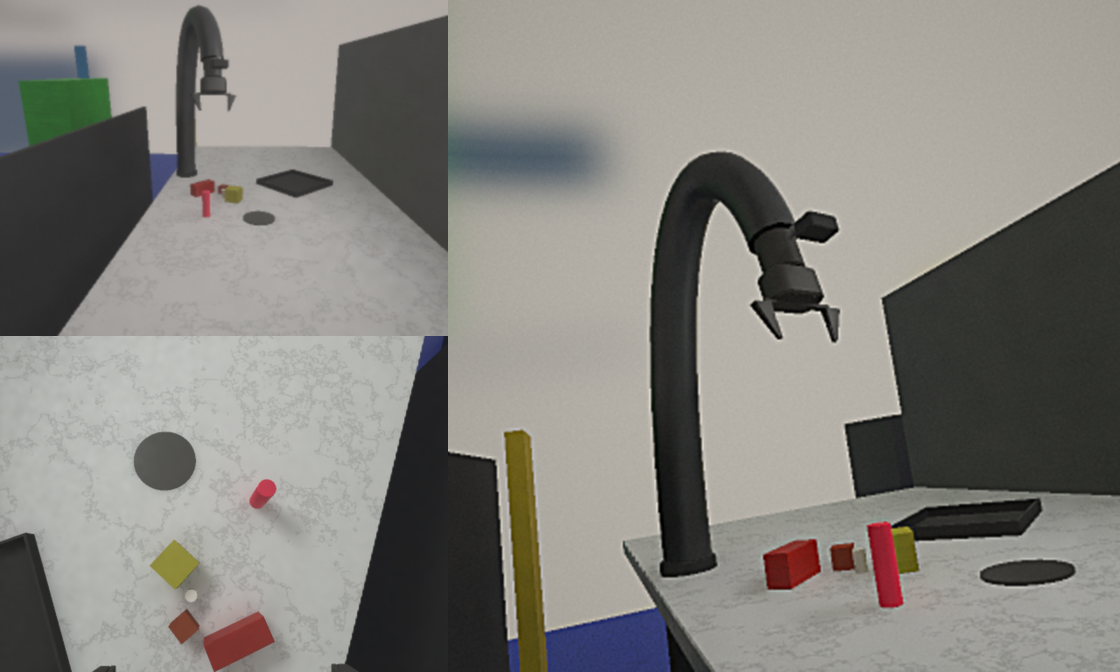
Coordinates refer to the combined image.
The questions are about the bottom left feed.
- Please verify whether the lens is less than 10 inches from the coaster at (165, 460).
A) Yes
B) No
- B)
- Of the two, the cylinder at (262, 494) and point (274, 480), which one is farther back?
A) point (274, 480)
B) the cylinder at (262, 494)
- A)
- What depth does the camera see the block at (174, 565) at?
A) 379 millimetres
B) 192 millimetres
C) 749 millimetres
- A)
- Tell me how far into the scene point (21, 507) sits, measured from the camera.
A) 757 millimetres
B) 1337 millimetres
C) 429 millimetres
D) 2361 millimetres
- C)
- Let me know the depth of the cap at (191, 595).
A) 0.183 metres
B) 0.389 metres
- B)
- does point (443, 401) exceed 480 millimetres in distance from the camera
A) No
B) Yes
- B)
